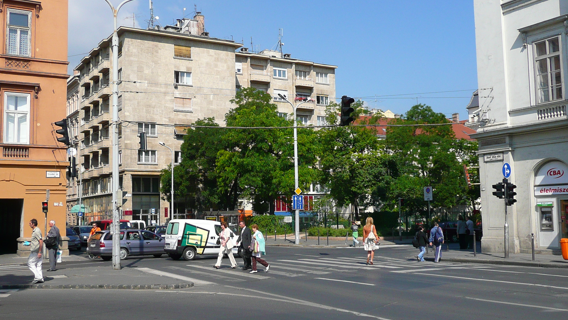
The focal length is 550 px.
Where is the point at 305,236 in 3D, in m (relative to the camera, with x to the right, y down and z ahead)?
(1.75, 6.34, 45.94)

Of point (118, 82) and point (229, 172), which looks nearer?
point (118, 82)

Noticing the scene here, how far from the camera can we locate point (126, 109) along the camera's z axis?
59.4 metres

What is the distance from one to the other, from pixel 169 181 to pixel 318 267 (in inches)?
1548

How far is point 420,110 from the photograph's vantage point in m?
58.2

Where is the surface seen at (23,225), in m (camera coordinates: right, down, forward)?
(-13.27, 3.35, 28.09)

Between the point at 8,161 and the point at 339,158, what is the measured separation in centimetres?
2706

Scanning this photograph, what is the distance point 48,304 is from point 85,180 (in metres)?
62.8

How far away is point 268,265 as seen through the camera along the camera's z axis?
1937 cm

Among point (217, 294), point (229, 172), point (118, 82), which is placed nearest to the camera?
point (217, 294)

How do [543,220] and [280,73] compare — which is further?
[280,73]

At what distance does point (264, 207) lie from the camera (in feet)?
185

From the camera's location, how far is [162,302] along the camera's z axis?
41.7ft

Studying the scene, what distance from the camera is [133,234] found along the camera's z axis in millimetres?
27437

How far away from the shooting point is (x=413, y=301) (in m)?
12.3

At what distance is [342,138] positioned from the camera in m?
49.3

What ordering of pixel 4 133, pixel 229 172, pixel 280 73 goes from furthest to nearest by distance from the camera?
pixel 280 73 > pixel 229 172 > pixel 4 133

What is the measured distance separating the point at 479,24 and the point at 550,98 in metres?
5.17

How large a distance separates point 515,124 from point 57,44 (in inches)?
909

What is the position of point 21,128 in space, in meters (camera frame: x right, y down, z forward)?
(-13.40, -1.60, 28.06)

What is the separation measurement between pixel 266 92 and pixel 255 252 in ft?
142

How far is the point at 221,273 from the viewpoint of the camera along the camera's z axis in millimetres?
19236
